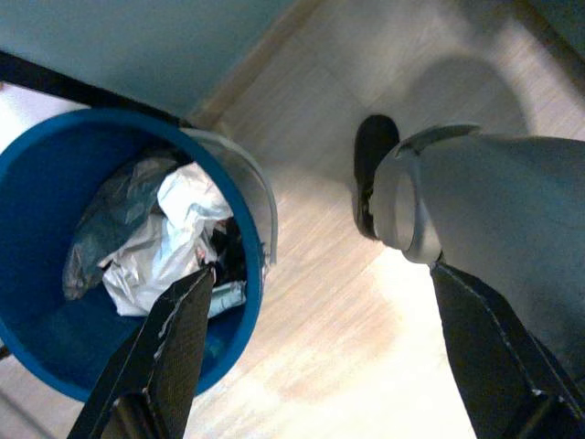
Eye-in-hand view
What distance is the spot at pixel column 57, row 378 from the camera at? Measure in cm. around 39.7 cm
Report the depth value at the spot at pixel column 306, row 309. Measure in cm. around 62.0 cm
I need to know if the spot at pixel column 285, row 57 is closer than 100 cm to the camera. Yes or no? yes
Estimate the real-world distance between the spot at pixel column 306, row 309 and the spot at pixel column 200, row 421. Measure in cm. around 28.5 cm
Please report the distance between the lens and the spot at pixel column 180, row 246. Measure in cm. around 43.6 cm
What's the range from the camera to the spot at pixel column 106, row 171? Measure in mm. around 459 mm
